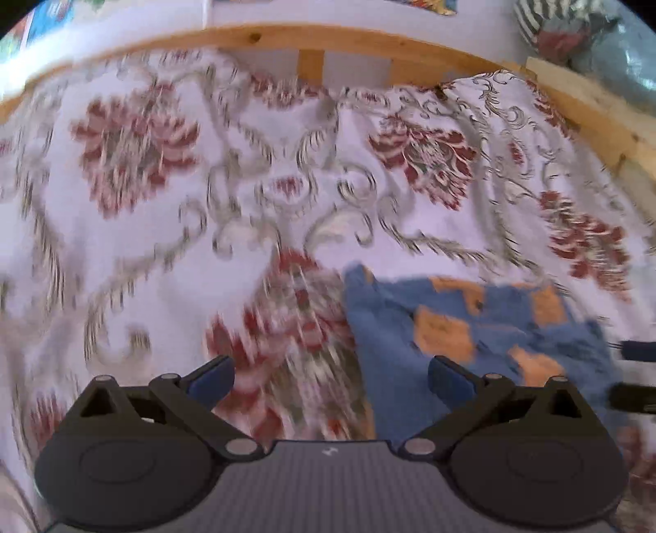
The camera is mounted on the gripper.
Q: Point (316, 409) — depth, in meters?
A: roughly 0.173 meters
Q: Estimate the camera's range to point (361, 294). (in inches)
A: roughly 8.2 inches
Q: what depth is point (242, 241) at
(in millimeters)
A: roughly 252 millimeters
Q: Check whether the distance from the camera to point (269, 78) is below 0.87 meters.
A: yes
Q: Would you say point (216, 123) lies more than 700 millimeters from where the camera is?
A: no
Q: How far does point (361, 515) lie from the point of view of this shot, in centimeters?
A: roughly 4.1 centimeters
